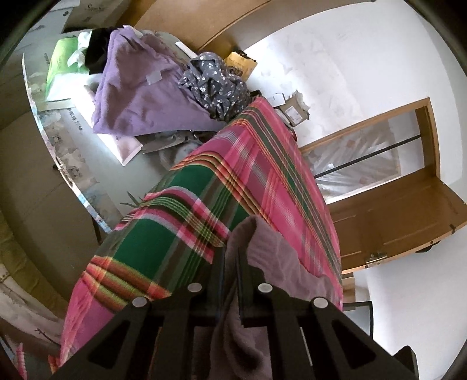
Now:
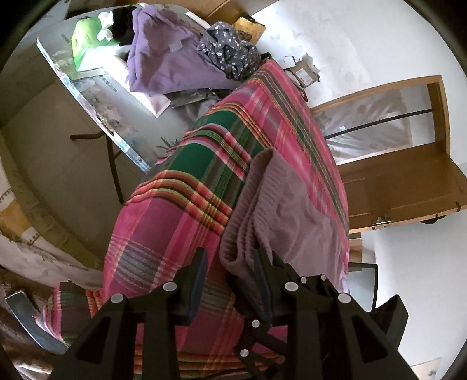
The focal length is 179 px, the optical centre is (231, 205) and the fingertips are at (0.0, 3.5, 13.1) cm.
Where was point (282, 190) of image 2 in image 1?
[270, 272]
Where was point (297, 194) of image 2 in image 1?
[288, 267]
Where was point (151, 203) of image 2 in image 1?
[91, 305]
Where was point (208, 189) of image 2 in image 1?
[164, 290]
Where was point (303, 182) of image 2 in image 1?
[294, 249]
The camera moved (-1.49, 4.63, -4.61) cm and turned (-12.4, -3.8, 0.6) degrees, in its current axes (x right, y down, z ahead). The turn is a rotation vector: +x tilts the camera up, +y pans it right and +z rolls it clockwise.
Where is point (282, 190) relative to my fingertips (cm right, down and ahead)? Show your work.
In image 1: (270, 272)
Lens distortion: too large to triangulate
Depth ~ 19.3 cm
Right of the camera ~ 5.7 cm
Down from the camera ~ -1.7 cm
From the fingertips = (right, down, depth) - fingertips = (5.7, -1.7, 19.3) - (0.0, 3.5, 13.1) = (5.7, -5.2, 6.2) cm
Between the fingers? no
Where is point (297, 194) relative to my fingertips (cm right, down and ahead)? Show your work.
In image 1: (288, 267)
Lens distortion: too large to triangulate
Depth ~ 21.4 cm
Right of the camera ~ 8.3 cm
Down from the camera ~ -1.4 cm
From the fingertips = (right, down, depth) - fingertips = (8.3, -1.4, 21.4) - (0.0, 3.5, 13.1) = (8.3, -4.9, 8.3) cm
Between the fingers? no
